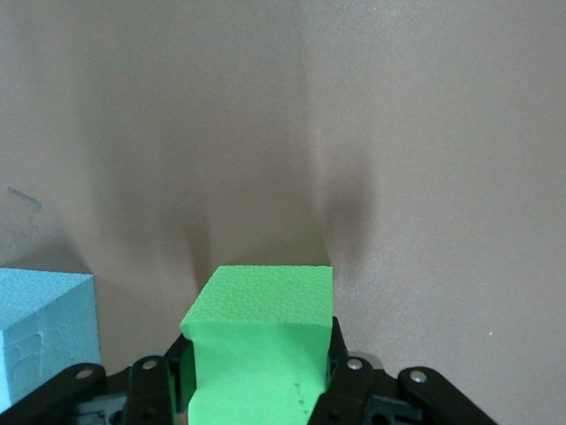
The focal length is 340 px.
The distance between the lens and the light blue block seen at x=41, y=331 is 15.5 cm.
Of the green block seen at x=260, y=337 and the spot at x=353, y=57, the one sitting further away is the spot at x=353, y=57.
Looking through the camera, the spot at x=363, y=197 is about 17.1 cm away.
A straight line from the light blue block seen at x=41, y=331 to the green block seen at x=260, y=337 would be 10.7 cm long.
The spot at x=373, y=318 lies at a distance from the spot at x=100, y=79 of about 18.6 cm.
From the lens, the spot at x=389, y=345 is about 18.5 cm away.
